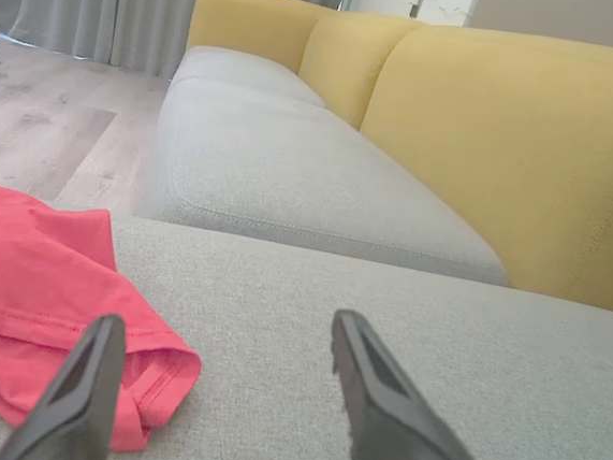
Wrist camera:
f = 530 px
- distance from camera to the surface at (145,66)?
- 320.2 cm.
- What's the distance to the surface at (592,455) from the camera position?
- 36.1 cm.
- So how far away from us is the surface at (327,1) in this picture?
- 328.9 cm.
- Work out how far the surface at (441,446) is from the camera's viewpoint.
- 7.2 cm.
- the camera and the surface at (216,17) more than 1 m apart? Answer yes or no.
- Yes.
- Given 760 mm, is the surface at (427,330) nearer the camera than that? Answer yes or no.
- Yes.
